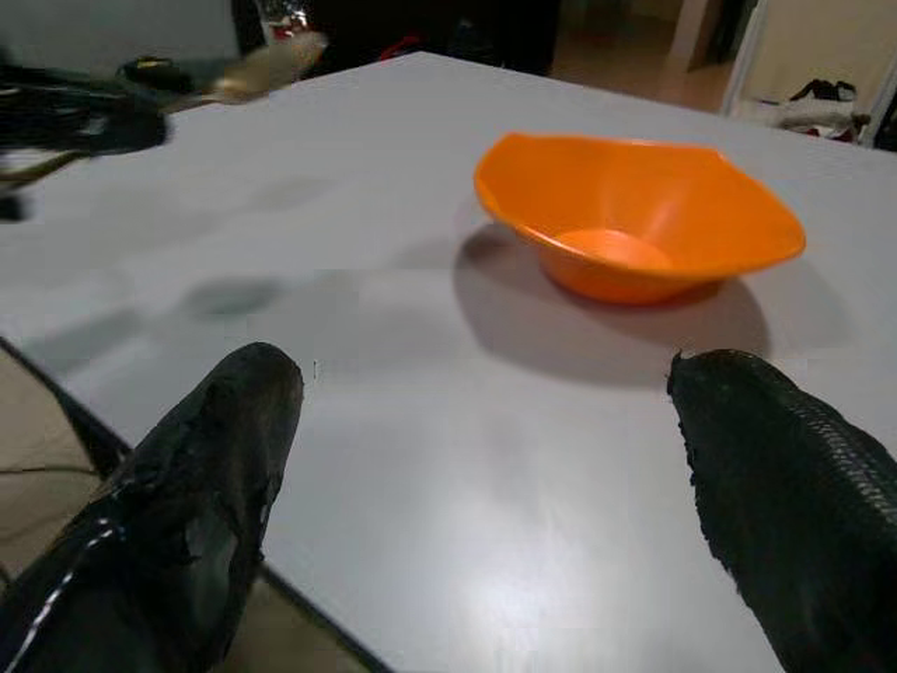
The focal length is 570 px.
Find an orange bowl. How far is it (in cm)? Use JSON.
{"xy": [639, 209], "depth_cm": 37.8}
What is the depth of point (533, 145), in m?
0.379
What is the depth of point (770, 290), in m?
0.343
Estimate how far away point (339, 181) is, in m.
0.454
